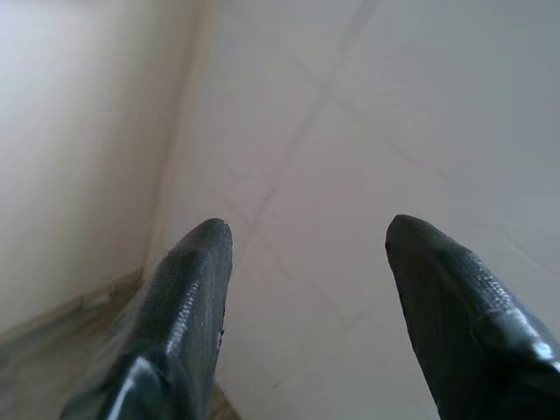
* **depth at pixel column 330, row 107 (cm):** 43.0
* **range delta pixel column 14, row 332 minus pixel column 483, row 207 (cm):** 46.2
* **pixel column 403, row 290 depth estimate (cm):** 8.9
* **closer: pixel column 409, row 231 or pixel column 330, row 318:** pixel column 409, row 231
* **depth reading for pixel column 350, row 55 (cm):** 39.5
